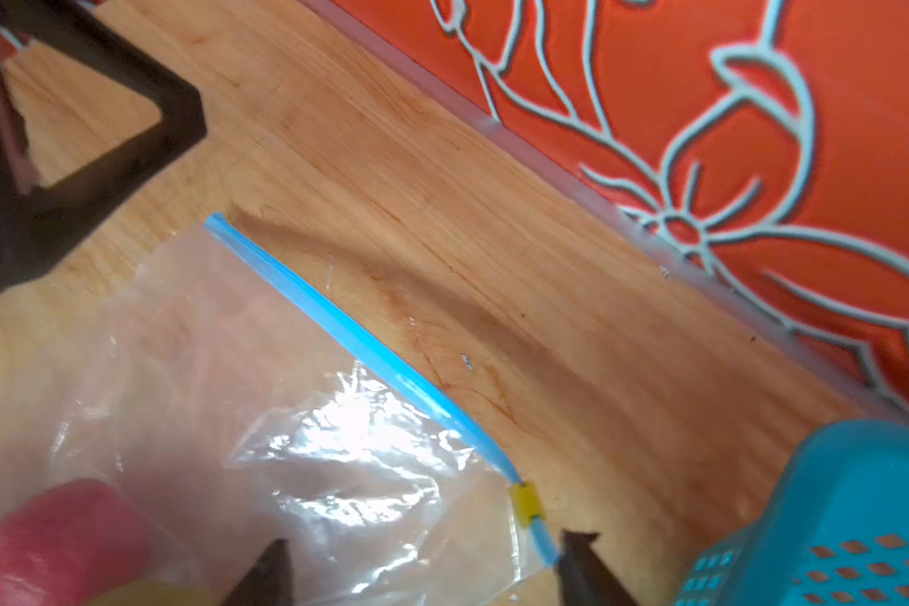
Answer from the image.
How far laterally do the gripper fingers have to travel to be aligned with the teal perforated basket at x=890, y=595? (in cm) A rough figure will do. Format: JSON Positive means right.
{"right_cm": 18}
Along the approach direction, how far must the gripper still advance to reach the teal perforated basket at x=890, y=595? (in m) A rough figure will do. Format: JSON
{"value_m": 0.04}
